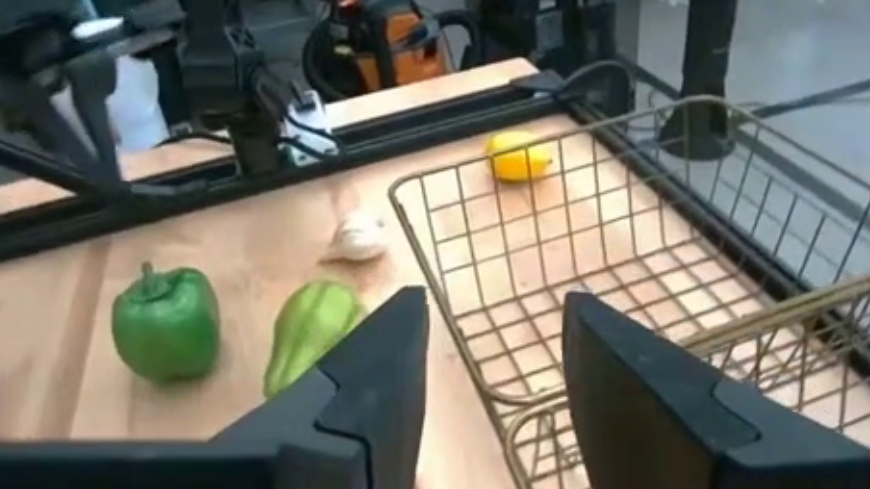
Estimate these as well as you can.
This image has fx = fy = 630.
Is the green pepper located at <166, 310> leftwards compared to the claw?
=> Yes
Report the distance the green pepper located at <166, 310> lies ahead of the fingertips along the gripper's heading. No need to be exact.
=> 295 millimeters
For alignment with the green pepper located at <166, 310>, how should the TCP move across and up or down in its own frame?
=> Left: 209 millimeters, then down: 171 millimeters
